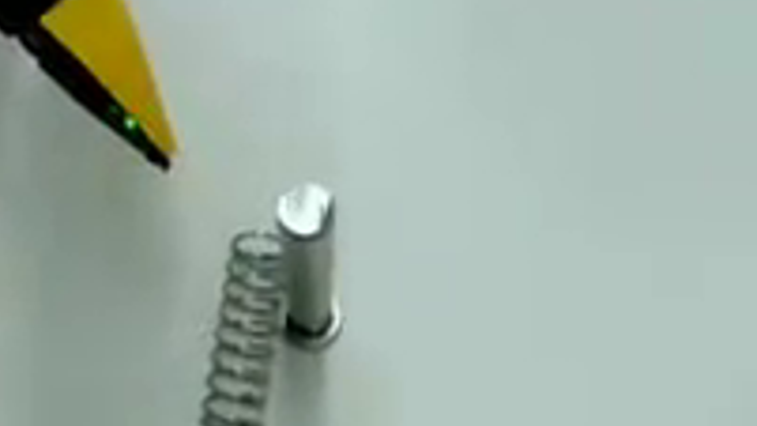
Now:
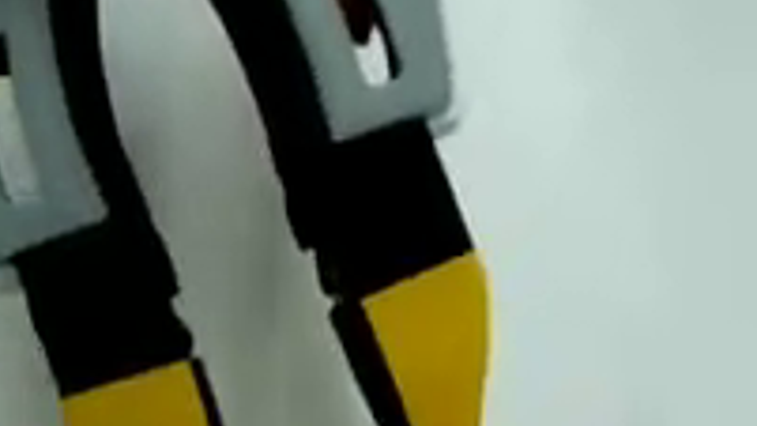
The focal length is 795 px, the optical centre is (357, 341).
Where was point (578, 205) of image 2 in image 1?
[222, 37]
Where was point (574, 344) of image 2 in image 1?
[218, 146]
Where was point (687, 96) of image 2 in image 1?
out of view
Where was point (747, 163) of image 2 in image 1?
out of view
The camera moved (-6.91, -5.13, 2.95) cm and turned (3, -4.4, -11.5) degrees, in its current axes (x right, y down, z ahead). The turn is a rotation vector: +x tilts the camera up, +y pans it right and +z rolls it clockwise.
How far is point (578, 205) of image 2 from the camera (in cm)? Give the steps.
Same point in image 1: (222, 37)
Lens distortion: too large to triangulate
Estimated depth ≈ 21.9 cm
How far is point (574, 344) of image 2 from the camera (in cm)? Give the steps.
Same point in image 1: (218, 146)
Lens distortion: small
Without the rotation = (218, 146) rotated by (-3, 4.4, 11.5) degrees = (318, 174)
Disparity in x = 318 - 574 = -256 px
Pixels from centre = 318 - 357 = -39 px
Depth = (focal length * move right - pixels from centre * move ahead) / disparity = (795 * (-6.91) - (-39) * 2.95) / (-256) = (-5493.45 - (-115.05)) / (-256) = -5378.4 / (-256) = 21.0 cm
